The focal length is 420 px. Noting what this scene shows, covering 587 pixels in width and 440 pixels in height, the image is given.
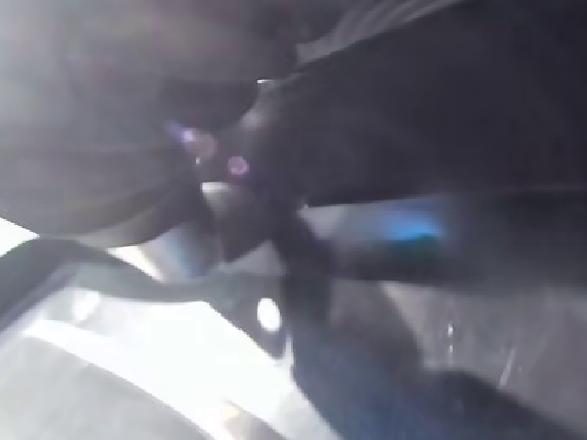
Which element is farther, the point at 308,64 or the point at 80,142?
the point at 308,64

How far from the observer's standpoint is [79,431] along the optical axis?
0.10 m

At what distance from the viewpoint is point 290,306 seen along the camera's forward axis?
0.381 feet

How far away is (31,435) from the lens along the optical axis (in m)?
0.11

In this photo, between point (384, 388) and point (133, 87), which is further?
point (384, 388)

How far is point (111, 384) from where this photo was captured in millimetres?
113

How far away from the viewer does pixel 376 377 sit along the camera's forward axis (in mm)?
86

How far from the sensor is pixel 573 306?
0.09 metres

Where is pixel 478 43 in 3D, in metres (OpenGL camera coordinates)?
(0.054, 0.052, -0.120)

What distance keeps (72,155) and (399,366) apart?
73 mm

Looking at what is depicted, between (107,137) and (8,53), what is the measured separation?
0.037 ft

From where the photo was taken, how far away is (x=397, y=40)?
105mm

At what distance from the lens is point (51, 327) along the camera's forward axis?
0.15m

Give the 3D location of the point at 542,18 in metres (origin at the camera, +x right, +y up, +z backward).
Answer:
(0.071, 0.058, -0.117)

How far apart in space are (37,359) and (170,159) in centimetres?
11.6

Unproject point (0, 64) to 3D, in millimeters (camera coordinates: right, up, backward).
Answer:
(-26, 14, -39)

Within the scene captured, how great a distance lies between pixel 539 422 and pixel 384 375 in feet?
0.09

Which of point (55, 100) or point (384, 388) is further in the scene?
point (384, 388)

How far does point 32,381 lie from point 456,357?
120 mm

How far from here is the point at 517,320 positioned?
0.303 feet

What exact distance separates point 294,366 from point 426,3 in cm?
9.3
